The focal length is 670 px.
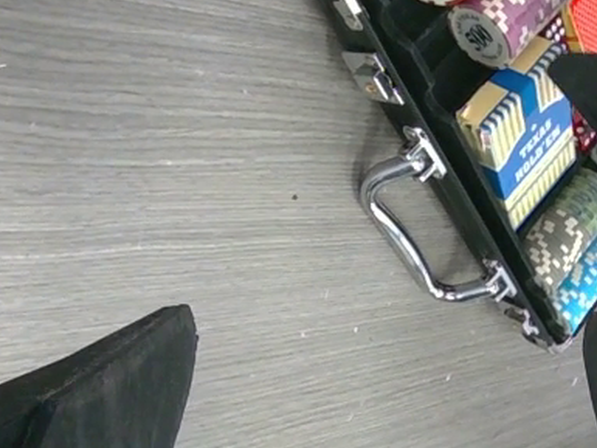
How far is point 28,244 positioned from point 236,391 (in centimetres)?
12.4

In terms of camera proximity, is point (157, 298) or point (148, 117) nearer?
point (148, 117)

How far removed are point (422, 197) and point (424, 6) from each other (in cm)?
10.5

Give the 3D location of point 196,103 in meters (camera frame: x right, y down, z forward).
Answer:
(-0.041, -0.050, 0.285)

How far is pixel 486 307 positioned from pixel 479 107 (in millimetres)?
158

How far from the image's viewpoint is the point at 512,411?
1.567 feet

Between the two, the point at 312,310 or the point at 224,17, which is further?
the point at 312,310

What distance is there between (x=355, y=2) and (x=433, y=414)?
273 millimetres

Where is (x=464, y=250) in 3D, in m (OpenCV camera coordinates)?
(0.101, 0.016, 0.399)

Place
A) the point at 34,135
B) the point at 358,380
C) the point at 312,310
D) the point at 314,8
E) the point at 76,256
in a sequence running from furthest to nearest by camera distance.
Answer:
the point at 358,380
the point at 312,310
the point at 314,8
the point at 76,256
the point at 34,135

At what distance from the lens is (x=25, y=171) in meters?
0.259

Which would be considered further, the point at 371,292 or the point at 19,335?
the point at 371,292

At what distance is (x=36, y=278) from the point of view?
27.2 cm

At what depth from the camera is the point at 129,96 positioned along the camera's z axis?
271 millimetres

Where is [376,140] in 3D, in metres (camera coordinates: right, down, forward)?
(0.040, -0.043, 0.340)

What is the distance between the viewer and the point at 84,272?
0.920ft

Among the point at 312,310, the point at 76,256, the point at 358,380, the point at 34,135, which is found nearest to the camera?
the point at 34,135

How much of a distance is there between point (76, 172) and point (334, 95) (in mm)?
119

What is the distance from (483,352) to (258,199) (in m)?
0.213

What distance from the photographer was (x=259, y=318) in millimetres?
333

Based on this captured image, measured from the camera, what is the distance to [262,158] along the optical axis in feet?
1.012

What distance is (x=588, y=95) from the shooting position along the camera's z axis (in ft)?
0.909

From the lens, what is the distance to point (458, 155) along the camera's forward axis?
1.049 ft
